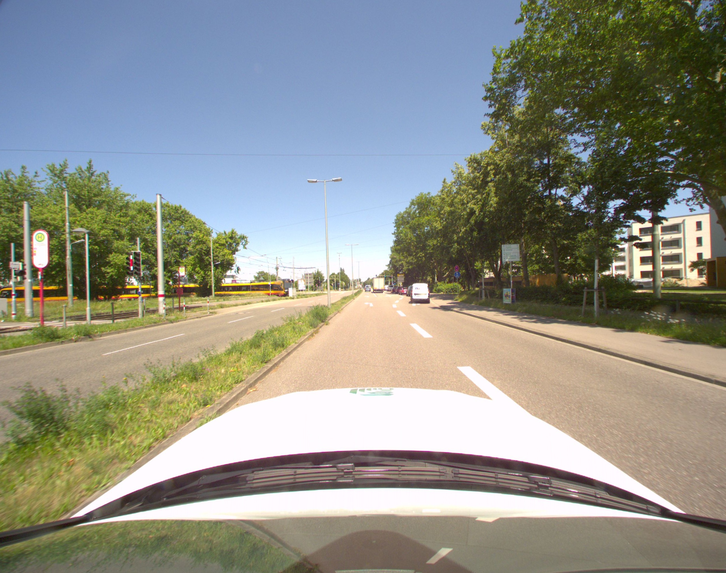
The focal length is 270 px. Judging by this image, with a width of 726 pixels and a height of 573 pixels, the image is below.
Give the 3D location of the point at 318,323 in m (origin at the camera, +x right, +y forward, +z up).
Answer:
(-1.81, 9.91, -1.39)

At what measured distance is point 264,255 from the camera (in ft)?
112

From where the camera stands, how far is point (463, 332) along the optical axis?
902 cm

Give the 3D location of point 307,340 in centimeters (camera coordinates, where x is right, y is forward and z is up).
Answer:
(-177, 788, -158)

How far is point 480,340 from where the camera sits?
7.58 metres

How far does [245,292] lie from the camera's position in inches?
2737

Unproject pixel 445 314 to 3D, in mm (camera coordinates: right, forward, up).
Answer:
(4320, 15150, -1622)

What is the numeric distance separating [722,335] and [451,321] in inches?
289

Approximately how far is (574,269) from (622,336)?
48.8 meters

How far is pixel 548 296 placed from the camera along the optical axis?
18.5 metres

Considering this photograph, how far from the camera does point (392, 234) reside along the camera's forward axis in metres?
51.8

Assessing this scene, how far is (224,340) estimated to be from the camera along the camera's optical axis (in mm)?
8530

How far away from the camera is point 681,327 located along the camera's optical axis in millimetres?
6961

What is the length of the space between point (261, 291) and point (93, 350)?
61.5 metres

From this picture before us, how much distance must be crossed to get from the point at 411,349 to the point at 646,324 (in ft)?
23.8

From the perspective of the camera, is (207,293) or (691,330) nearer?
(691,330)

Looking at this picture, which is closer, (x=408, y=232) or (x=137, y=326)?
(x=137, y=326)

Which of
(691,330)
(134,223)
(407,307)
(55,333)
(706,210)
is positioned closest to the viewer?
(691,330)

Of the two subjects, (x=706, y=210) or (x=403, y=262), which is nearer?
(x=706, y=210)

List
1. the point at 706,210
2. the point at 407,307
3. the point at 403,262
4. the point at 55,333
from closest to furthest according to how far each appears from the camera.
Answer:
the point at 55,333 < the point at 706,210 < the point at 407,307 < the point at 403,262

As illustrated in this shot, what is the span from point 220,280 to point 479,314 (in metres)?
51.0

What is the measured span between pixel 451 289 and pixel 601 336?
40850 mm

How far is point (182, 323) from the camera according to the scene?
1445 cm
